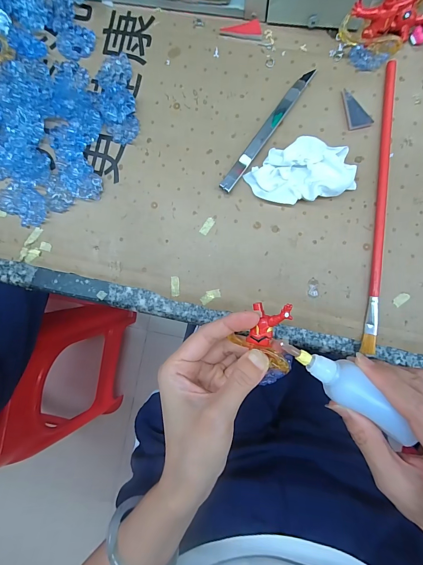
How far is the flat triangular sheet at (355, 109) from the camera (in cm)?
26.6
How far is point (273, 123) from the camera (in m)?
0.27
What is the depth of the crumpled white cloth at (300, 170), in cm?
26.0
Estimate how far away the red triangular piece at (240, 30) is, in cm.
28.0
